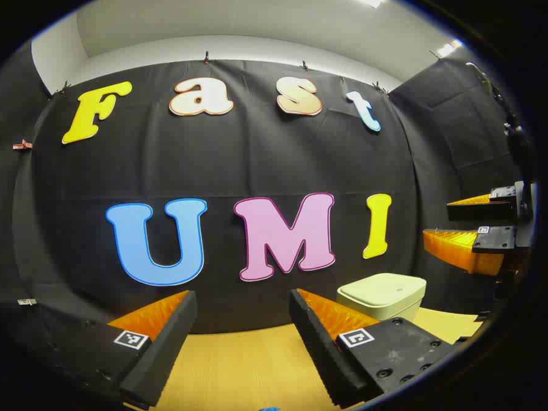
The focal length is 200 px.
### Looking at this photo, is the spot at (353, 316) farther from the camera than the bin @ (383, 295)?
No

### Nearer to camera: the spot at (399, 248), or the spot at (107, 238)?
spot at (107, 238)

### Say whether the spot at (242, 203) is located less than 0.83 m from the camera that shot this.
Yes

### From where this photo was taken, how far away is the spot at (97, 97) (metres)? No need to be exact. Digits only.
0.45

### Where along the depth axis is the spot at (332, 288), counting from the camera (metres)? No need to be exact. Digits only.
0.70

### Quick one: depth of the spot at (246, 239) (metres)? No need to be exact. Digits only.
0.60

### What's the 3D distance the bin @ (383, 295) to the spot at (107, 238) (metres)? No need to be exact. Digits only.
0.84

